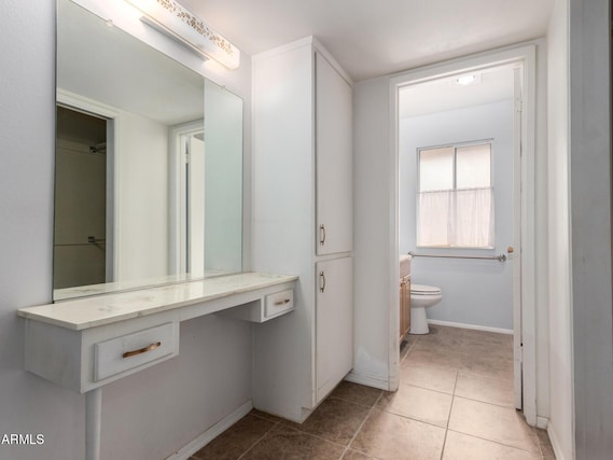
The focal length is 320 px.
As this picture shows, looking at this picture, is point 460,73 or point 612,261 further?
point 460,73

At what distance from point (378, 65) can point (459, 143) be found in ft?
6.05

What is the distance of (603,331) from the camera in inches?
48.2

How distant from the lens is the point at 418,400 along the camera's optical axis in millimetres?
2083

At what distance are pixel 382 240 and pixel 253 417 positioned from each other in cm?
142

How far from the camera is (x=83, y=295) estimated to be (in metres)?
1.21

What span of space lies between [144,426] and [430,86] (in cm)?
319

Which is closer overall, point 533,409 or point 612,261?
point 612,261

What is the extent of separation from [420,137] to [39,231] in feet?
12.0

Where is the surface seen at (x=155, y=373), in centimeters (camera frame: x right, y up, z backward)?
(-69, -66, -147)

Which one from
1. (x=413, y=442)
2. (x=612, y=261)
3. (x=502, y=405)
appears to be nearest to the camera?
(x=612, y=261)

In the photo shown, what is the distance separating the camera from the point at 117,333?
101cm

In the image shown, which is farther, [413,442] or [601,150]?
[413,442]

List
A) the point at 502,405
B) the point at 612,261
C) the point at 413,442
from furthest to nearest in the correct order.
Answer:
1. the point at 502,405
2. the point at 413,442
3. the point at 612,261

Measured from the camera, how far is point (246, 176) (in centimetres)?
199

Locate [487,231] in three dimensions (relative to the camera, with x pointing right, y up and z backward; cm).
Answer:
(197, -1, -339)

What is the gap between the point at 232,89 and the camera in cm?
191

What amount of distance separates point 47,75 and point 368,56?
1695 millimetres

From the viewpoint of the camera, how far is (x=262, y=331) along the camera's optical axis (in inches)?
78.0

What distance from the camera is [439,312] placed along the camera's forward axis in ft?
11.9

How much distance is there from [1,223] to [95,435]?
2.45 ft

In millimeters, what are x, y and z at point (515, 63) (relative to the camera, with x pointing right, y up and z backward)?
(1300, 1037, -1937)

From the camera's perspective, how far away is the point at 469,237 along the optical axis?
3484 millimetres
